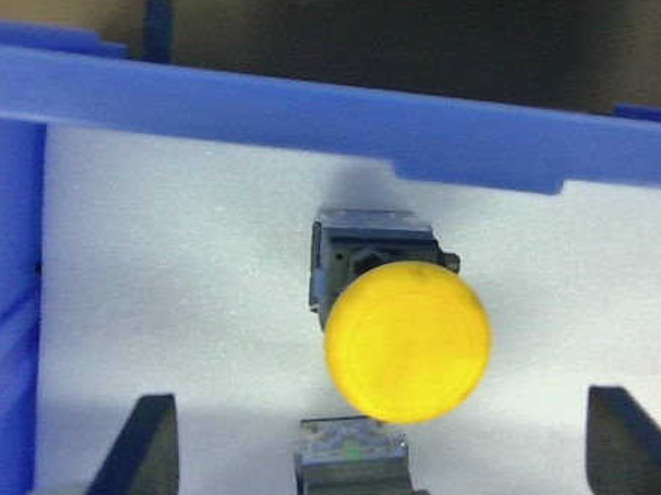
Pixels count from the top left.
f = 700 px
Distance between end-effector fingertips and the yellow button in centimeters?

2 centimeters

